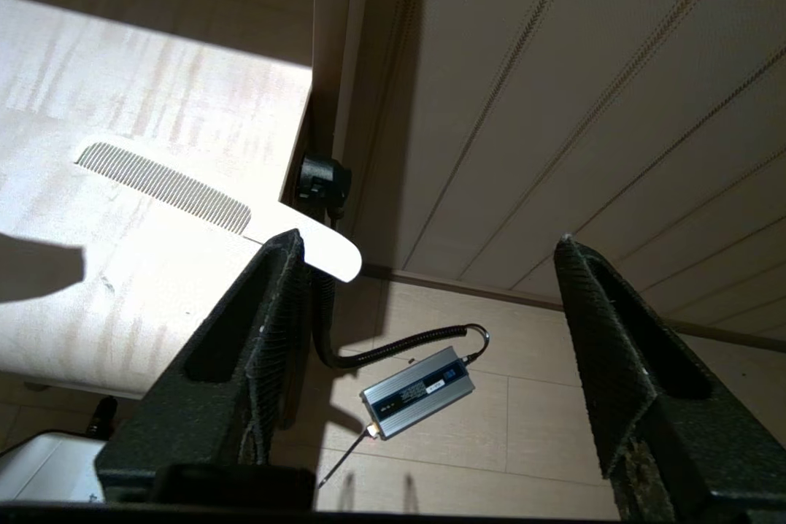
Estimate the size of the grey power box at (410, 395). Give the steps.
Physical size: about 24.4 cm
Edge pixels: (372, 416), (465, 367)
Size in pixels = sqrt((465 - 372)^2 + (416 - 367)^2) = 105 px
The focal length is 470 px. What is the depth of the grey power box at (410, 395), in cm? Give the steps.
Distance = focal length * physical size / size in pixels = 470 * 24.4 / 105 = 109.2 cm
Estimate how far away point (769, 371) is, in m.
1.333
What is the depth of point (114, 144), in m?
0.271
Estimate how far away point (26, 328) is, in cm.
22.5
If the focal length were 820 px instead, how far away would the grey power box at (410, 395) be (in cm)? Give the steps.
Distance = focal length * physical size / size in pixels = 820 * 24.4 / 105 = 190.6 cm
